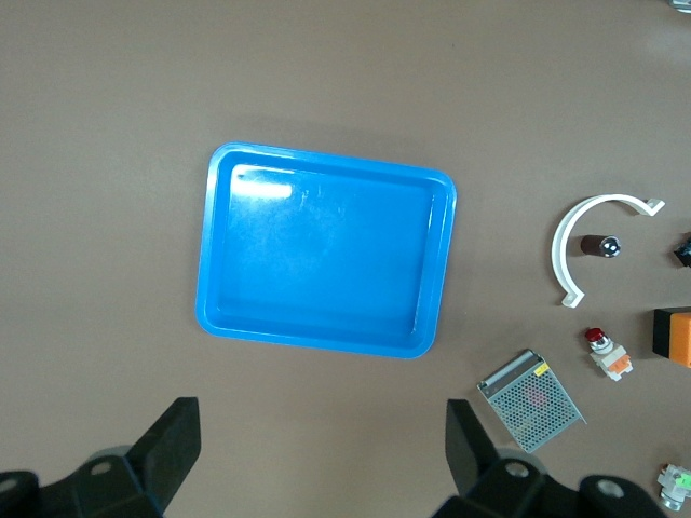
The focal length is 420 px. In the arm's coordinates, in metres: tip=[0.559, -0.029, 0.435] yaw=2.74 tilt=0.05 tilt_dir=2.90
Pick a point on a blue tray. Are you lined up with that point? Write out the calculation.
Blue tray: at (325, 247)
Where the gripper would land: (325, 283)
Gap right in the image ≈ 0.001 m
Gap up in the image ≈ 0.051 m
Image right, in the arm's axes = (cos(yaw), sin(yaw)) = (cos(2.74), sin(2.74)) = (-0.920, 0.391)
Image up, in the arm's axes = (-sin(yaw), cos(yaw)) = (-0.391, -0.920)
Move = gap right * image right + gap up * image up = 0.001 * (-0.920, 0.391) + 0.051 * (-0.391, -0.920) = (-0.021, -0.047) m
Goal = tip + move = (0.559, -0.029) + (-0.021, -0.047) = (0.538, -0.076) m
Length of the move = sqrt((-0.021)^2 + (-0.047)^2) = 0.051 m
Lined up (within 0.02 m)? 0.051 >= 0.02, so no
